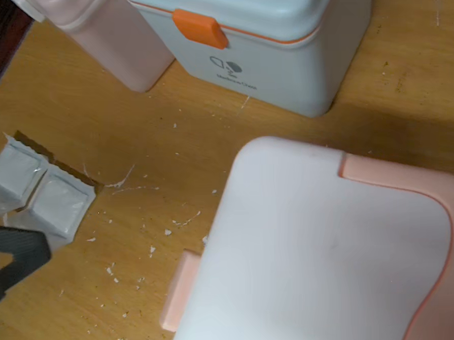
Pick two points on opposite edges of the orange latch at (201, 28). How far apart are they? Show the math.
True size ~ 5.0 cm
Edges: (173, 20), (226, 36)
Size in the image = sqrt((226 - 173)**2 + (36 - 20)**2) = 55 px
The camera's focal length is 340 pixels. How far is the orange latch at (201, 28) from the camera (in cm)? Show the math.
Depth = focal length * true size / size in the image = 340 * 5.0 / 55 = 30.9 cm
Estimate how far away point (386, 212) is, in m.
0.185
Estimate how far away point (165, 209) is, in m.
0.406
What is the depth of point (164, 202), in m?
0.409
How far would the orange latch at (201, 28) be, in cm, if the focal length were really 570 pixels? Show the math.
Depth = focal length * true size / size in the image = 570 * 5.0 / 55 = 51.8 cm
